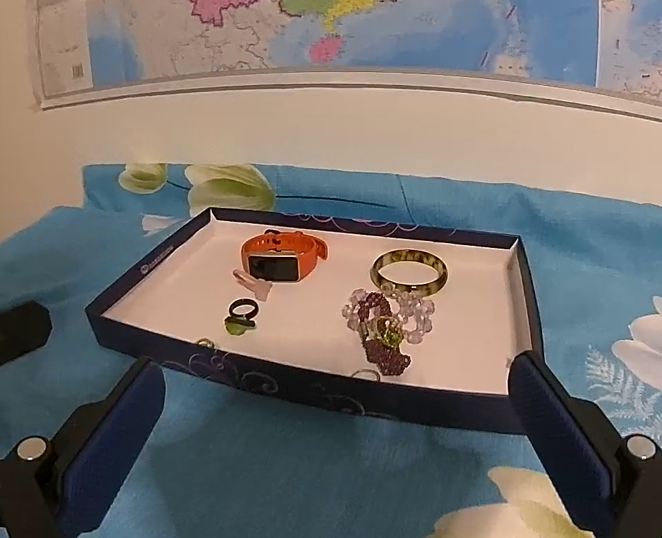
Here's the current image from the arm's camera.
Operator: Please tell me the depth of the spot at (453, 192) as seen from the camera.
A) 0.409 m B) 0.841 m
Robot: A
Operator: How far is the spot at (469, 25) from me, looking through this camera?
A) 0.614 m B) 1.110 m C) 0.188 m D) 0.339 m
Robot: D
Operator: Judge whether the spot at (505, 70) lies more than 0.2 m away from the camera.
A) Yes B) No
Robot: A
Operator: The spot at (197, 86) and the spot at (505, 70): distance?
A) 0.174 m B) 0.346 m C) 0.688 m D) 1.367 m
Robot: B
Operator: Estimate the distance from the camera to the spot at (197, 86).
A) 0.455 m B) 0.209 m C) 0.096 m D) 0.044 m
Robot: A
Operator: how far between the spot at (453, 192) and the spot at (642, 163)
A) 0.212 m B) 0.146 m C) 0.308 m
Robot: A
